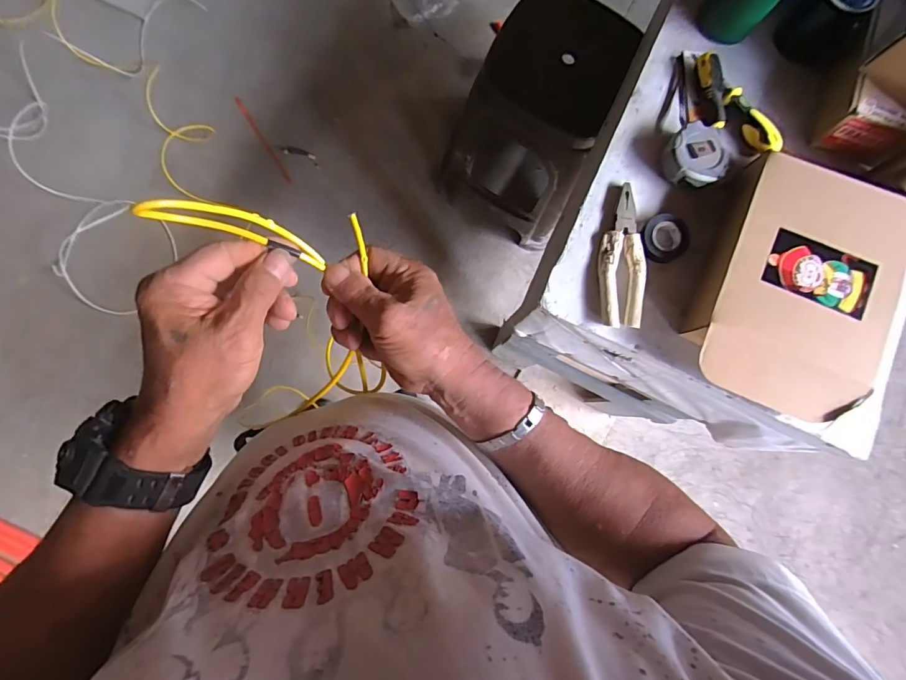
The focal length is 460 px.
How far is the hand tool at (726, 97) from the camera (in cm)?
66.8
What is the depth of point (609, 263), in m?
0.62
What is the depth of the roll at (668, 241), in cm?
64.0
